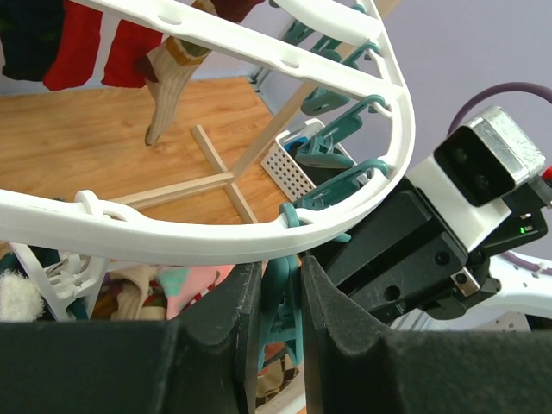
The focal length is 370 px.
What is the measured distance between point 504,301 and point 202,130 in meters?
0.62

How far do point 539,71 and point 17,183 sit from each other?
89.6 cm

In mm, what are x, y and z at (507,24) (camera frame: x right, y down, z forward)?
(433, -341, 683)

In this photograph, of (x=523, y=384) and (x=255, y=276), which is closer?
(x=523, y=384)

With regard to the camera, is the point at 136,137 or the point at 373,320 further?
the point at 136,137

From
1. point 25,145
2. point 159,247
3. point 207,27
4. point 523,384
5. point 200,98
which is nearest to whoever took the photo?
point 523,384

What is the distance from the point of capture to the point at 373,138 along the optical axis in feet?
3.08

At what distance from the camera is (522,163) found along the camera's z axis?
0.18 metres

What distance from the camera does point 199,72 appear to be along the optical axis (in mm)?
891

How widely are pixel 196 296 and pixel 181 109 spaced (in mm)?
473

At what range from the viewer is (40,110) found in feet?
2.03

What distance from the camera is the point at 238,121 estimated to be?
2.953ft

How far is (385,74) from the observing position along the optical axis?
0.703ft

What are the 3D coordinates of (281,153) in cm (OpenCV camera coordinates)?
(1.3, -11.7, 81.5)

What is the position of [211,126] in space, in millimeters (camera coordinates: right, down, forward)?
(-143, -180, 837)

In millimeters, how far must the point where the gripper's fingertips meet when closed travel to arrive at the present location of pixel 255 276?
38

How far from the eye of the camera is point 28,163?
0.56 m

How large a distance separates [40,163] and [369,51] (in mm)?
543

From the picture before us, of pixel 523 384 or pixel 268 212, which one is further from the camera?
pixel 268 212

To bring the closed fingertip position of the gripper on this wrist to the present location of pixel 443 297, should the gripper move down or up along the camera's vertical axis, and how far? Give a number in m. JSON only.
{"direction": "down", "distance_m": 0.034}

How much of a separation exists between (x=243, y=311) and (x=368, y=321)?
0.090 ft

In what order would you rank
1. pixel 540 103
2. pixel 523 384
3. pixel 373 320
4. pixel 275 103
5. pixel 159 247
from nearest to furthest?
pixel 523 384 < pixel 373 320 < pixel 159 247 < pixel 540 103 < pixel 275 103

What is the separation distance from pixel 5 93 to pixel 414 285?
2.253ft

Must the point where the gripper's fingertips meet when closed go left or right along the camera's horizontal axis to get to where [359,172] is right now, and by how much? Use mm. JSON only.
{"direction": "right", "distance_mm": 34}

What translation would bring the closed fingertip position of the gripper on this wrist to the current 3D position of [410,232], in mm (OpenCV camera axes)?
(72, -6, 55)

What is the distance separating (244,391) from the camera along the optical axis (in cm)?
7.0

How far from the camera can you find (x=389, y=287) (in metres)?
0.20
